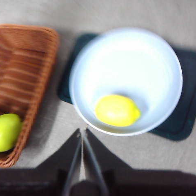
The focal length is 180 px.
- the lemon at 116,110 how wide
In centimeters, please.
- 5.3 centimeters.
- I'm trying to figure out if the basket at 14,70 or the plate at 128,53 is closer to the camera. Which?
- The plate.
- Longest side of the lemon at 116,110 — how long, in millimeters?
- 74 millimeters.
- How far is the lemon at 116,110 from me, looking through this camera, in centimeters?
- 29.4 centimeters.
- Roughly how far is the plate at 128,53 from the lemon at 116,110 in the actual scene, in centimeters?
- 12.9 centimeters.
